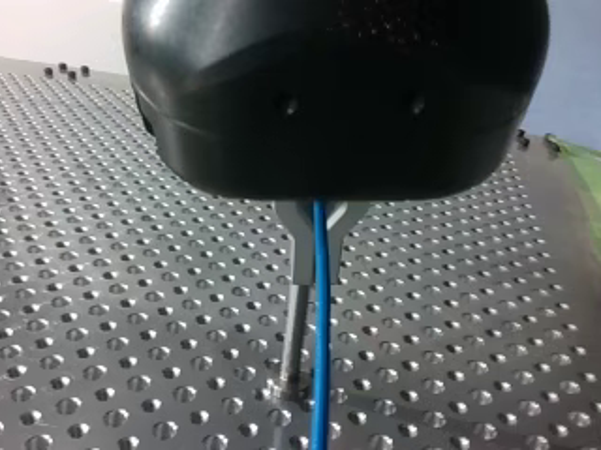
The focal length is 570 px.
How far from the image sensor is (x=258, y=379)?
0.242 metres

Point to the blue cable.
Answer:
(320, 329)

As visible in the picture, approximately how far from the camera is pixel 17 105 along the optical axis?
1.785 ft

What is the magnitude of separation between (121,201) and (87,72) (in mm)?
369

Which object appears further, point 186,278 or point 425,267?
point 425,267

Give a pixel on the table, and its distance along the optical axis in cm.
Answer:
[55, 282], 29.1 cm

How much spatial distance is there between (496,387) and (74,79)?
1.887 feet

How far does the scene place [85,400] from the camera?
22.1 cm

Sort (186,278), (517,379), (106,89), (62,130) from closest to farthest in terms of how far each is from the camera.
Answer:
(517,379), (186,278), (62,130), (106,89)

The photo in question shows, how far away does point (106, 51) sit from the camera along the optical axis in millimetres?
708

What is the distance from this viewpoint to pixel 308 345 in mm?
266

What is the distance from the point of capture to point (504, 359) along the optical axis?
275 millimetres

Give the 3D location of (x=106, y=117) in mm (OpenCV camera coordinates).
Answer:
(-186, -103, 542)

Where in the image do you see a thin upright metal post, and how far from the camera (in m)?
[293, 332], 0.227 m

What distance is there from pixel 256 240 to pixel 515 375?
0.164 meters

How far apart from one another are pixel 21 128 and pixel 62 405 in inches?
13.66

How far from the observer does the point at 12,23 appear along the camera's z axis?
705mm

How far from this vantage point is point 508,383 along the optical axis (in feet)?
0.849

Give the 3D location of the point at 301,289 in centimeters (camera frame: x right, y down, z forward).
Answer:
(0.0, 2.4, 21.4)

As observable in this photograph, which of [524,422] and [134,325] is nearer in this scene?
[524,422]
